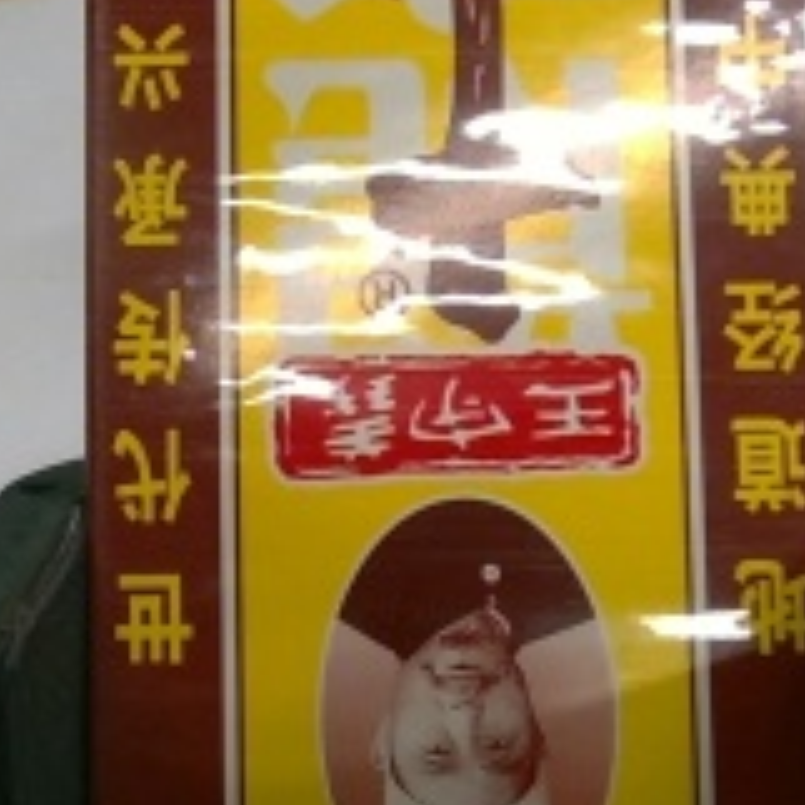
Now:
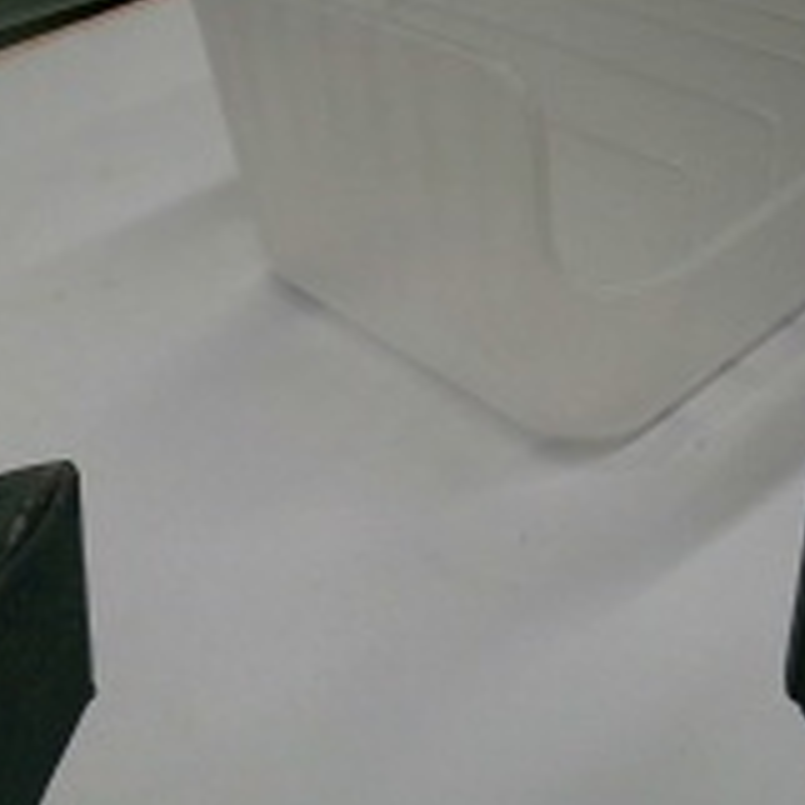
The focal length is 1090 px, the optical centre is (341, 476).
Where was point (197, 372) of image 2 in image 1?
hidden
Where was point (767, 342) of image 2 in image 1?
hidden
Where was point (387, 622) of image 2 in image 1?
hidden
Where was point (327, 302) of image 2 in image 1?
hidden
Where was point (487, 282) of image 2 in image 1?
hidden
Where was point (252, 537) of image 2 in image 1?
hidden
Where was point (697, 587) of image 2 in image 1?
hidden
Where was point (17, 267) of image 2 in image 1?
[4, 233]
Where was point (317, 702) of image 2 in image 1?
hidden
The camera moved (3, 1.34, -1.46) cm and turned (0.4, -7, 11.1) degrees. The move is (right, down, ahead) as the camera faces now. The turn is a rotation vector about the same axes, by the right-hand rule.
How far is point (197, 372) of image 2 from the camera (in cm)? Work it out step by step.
Match in image 1: hidden, so can't triangulate
Estimated depth ≈ 28.5 cm
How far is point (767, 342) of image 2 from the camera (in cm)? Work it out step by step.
Match in image 1: hidden, so can't triangulate
Estimated depth ≈ 27.3 cm
